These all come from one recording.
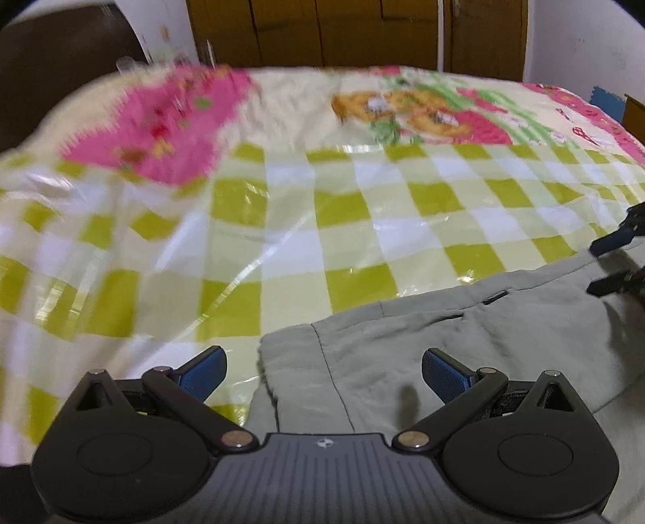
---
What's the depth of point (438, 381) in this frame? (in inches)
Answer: Its depth is about 5 inches.
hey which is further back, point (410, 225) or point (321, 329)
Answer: Point (410, 225).
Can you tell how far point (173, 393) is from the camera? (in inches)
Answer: Its depth is about 3 inches.
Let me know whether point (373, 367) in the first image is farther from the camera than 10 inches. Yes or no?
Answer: No.
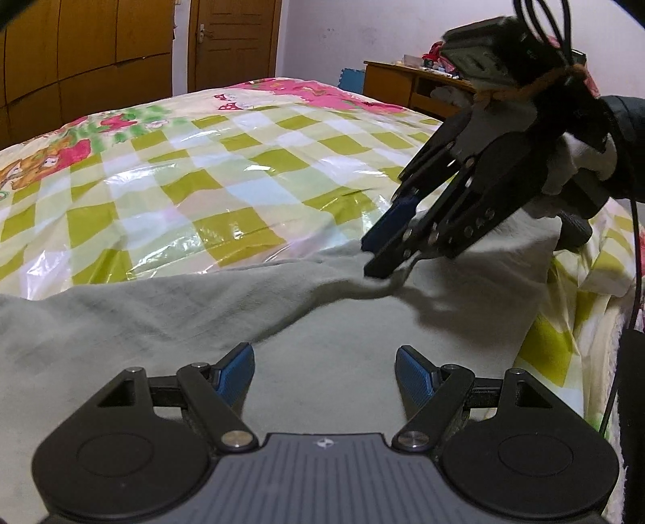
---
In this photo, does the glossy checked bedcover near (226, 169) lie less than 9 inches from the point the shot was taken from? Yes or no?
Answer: No.
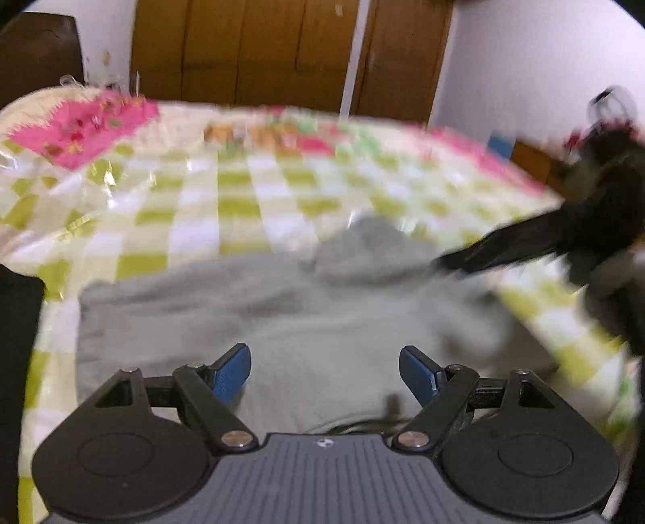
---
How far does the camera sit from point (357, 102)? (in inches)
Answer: Close to 99 inches.
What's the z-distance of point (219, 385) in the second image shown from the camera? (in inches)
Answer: It's roughly 4 inches from the lens.
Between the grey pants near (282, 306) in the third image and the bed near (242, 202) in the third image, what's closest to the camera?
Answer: The grey pants, by the look of it.
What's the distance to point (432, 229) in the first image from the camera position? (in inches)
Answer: 11 inches, roughly.
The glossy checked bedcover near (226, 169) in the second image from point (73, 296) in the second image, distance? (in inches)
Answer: Just about 9 inches.
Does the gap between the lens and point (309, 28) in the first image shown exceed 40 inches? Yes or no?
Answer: Yes.
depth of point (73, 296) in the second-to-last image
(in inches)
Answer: It's roughly 5 inches from the lens.
